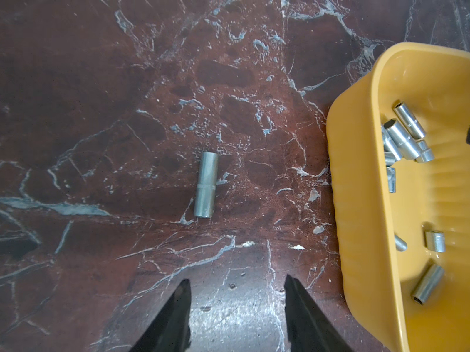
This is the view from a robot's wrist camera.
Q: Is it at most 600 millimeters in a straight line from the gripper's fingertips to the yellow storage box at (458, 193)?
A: yes
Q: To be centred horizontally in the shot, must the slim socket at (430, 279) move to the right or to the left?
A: left
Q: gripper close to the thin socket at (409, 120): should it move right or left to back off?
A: left
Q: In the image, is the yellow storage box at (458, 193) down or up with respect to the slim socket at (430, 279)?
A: up
